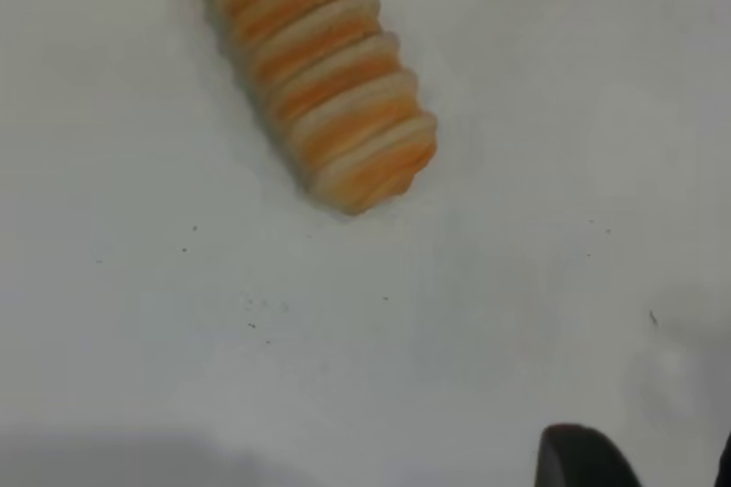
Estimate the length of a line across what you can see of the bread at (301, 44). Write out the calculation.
Real span: about 6.3 cm
Endpoints: (240, 74), (378, 7)
Span in pixels = sqrt((378 - 240)^2 + (74 - 7)^2) = 153 px
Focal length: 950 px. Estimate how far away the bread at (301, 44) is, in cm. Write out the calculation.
Distance = focal length * real span / span in pixels = 950 * 6.3 / 153 = 39.1 cm
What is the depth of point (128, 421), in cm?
37.8
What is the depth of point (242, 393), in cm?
38.8
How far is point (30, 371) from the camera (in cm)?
37.4
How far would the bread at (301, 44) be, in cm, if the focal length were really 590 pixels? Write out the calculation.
Distance = focal length * real span / span in pixels = 590 * 6.3 / 153 = 24.3 cm
